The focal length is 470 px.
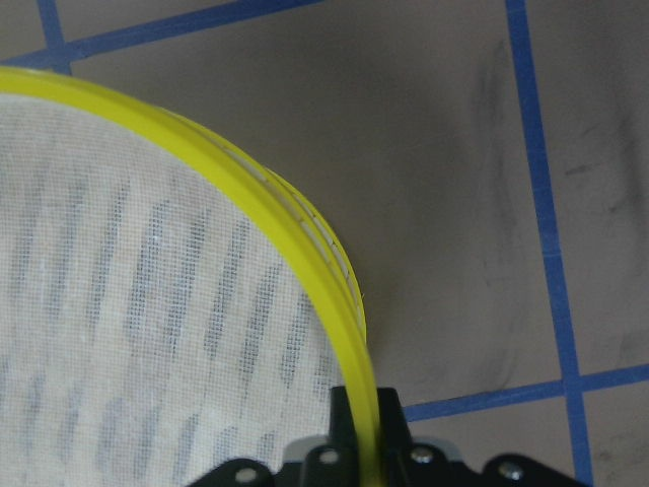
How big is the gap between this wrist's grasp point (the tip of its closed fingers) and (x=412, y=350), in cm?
11.1

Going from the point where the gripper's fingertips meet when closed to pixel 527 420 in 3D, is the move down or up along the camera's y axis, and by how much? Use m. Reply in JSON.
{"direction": "down", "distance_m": 0.043}

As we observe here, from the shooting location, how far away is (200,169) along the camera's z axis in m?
0.113

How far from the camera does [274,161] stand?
25.4 cm

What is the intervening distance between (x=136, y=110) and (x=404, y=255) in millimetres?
175

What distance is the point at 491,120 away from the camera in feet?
0.807

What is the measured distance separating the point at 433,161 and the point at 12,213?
0.189 metres

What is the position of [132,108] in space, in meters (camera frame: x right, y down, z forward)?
(-0.047, -0.031, 0.111)

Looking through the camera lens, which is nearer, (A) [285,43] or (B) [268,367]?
(B) [268,367]

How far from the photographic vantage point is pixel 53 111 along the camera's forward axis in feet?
0.458

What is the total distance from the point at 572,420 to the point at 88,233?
0.266 m

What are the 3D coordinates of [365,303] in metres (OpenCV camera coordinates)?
(0.020, 0.036, 0.262)

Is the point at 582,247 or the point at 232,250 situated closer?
the point at 232,250

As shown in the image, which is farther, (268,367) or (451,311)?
(451,311)

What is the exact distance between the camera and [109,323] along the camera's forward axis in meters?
0.161

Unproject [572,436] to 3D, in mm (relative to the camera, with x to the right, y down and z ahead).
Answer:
(139, 113, 268)

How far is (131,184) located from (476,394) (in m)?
0.216

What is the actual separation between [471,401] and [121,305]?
199 mm

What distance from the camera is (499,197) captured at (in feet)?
0.824

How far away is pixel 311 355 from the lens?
15.3 cm

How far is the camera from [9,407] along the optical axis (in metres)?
0.166

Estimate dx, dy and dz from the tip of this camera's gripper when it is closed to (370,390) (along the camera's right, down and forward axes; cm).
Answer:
(0.0, -2.0, -3.5)

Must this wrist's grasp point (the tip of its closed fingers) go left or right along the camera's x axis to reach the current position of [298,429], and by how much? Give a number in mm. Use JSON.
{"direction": "left", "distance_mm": 22}

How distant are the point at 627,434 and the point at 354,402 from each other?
0.225 m

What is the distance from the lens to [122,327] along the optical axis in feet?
0.528
